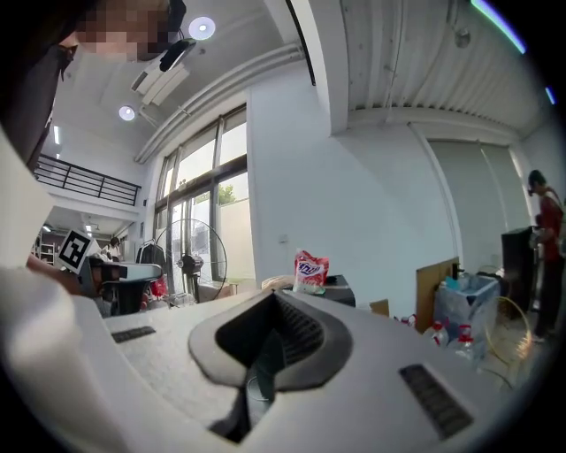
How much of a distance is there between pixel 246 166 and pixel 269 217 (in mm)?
1107

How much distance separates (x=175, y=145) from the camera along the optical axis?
309.2 centimetres

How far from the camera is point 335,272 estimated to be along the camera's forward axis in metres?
1.22

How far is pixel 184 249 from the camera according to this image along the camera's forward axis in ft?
7.83

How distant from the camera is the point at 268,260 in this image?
57.56 inches

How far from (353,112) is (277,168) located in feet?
3.97

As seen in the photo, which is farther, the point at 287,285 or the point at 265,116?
the point at 265,116

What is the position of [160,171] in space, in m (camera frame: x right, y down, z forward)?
(-3.696, -1.738, 3.232)

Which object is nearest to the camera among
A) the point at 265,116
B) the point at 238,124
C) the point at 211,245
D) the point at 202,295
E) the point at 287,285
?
the point at 287,285

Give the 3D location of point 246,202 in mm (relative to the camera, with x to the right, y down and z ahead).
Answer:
(-496, -378, 2044)

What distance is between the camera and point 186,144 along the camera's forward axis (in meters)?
3.07

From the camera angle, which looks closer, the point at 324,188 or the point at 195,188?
the point at 324,188

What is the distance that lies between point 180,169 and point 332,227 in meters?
3.81

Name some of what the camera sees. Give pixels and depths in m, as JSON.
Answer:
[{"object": "machine", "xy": [342, 289], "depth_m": 0.644}, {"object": "bag", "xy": [310, 267], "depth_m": 0.750}]

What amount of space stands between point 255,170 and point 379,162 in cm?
149.4

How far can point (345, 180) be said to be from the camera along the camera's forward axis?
1284 millimetres

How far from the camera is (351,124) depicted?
1.26 m

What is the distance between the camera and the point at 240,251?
196.3 cm
